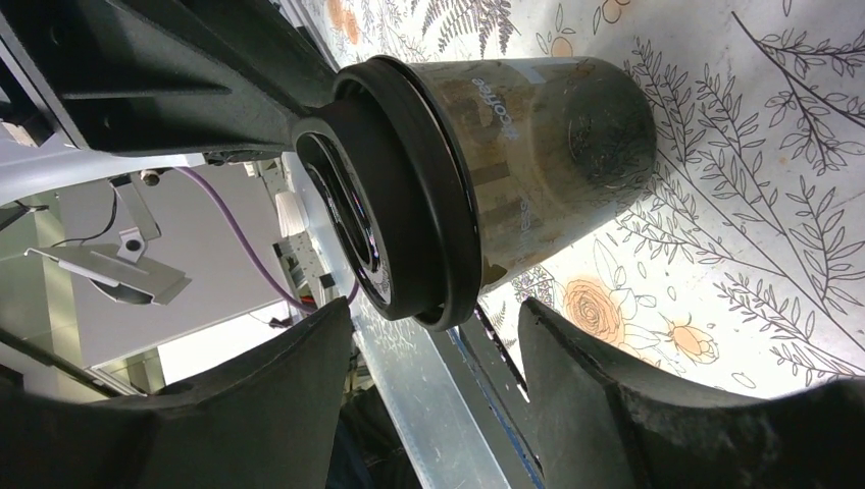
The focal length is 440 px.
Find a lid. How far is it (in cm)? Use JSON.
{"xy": [370, 147], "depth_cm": 11.3}
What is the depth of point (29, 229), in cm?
317.5
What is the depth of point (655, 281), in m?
0.186
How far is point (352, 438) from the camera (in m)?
1.011
